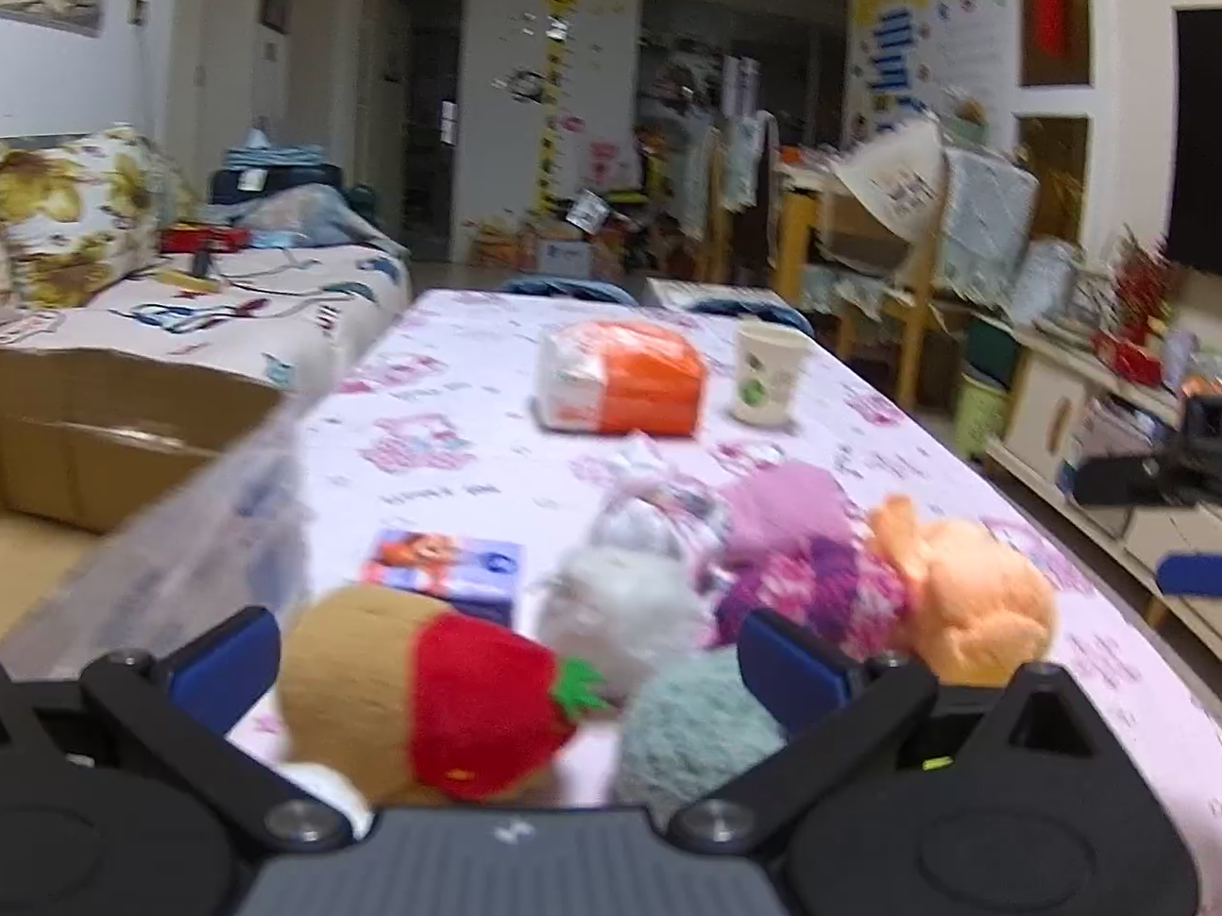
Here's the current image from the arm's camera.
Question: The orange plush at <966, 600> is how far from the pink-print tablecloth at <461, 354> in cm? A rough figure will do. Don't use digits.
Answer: fifty-three centimetres

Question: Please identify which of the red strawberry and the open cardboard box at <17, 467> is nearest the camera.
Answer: the red strawberry

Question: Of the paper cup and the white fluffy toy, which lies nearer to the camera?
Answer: the white fluffy toy

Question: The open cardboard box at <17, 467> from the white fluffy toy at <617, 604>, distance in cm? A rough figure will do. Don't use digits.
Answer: thirty-one centimetres

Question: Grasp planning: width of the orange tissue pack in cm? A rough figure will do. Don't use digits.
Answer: twelve centimetres

